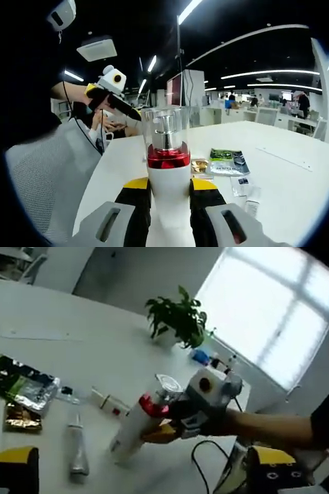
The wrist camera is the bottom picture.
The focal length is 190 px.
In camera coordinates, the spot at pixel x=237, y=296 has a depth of 2.3 meters.
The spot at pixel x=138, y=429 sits 0.3 meters from the camera.
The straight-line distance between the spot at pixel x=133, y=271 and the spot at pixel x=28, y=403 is 3.2 meters.
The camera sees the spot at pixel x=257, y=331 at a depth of 2.3 meters.
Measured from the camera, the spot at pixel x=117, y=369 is 0.6 meters away.
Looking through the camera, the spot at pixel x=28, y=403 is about 0.3 meters away.
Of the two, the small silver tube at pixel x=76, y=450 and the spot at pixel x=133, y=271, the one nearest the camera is the small silver tube at pixel x=76, y=450.
